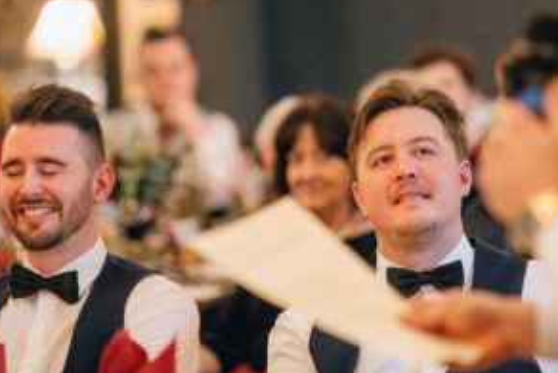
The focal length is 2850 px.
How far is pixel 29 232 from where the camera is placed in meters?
5.59

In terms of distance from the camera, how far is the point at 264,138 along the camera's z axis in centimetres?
1103

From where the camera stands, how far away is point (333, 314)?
9.99ft

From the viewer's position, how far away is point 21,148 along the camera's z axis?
5613 mm

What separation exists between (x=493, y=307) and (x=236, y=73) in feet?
36.8

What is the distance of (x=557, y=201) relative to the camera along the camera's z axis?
113 inches

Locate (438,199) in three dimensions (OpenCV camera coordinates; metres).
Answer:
(0.30, 0.02, 5.27)

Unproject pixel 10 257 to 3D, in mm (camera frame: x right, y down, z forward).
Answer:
(-848, 223, 9055)

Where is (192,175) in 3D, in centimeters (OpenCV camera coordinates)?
(-33, -4, 1082)

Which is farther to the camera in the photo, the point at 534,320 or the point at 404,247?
the point at 404,247

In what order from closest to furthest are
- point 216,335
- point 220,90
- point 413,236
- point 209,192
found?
point 413,236
point 216,335
point 209,192
point 220,90

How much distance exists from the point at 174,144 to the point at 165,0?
6.54m

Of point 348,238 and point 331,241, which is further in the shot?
point 348,238

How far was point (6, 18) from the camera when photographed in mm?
19500

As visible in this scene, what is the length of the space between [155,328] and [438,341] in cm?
243

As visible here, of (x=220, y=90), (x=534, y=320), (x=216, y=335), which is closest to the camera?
(x=534, y=320)

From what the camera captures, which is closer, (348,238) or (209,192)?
(348,238)

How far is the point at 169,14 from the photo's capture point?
17.6m

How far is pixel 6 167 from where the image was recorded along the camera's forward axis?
18.5ft

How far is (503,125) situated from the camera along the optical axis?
9.76 ft

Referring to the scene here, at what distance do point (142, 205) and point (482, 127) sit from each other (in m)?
1.52

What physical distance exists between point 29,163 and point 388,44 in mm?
8851

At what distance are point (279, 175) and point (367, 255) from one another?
1832 mm
